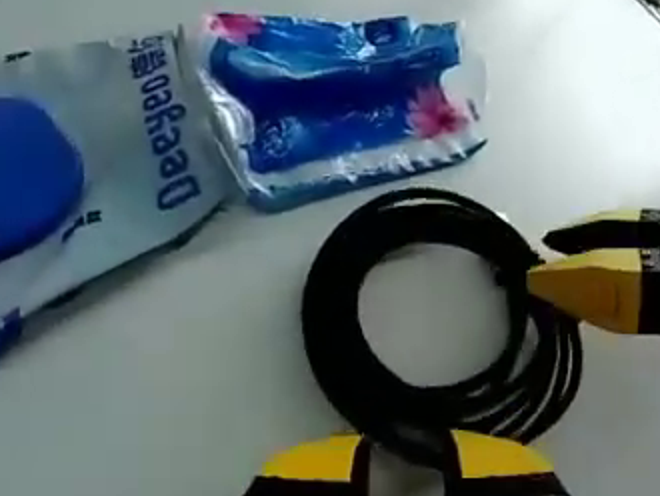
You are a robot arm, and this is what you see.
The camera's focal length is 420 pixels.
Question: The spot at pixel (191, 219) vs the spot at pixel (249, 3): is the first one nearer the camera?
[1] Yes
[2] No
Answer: [1]

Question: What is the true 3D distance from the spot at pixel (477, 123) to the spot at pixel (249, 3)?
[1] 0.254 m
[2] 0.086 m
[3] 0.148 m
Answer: [3]

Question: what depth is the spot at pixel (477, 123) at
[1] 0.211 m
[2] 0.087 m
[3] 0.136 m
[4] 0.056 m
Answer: [1]

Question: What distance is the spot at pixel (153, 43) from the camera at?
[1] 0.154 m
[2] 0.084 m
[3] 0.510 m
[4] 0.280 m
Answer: [1]

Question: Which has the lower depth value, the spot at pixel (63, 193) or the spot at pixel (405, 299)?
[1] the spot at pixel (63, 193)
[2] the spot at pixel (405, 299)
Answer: [1]

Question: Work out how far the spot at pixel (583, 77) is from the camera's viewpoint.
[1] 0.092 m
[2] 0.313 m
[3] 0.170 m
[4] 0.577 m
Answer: [2]

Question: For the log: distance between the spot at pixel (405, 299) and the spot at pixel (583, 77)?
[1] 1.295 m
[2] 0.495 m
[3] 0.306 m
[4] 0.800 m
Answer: [3]

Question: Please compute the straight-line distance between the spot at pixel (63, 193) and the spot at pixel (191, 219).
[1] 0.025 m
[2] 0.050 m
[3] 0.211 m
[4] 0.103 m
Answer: [2]

